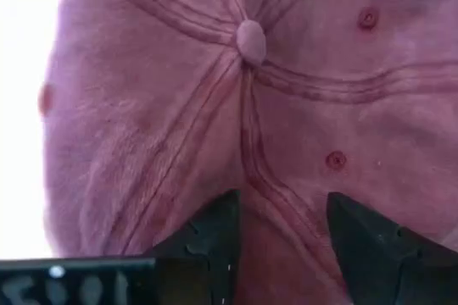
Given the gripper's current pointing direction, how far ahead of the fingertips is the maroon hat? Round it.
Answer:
Around 3 cm.
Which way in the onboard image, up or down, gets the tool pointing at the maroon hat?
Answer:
Up.
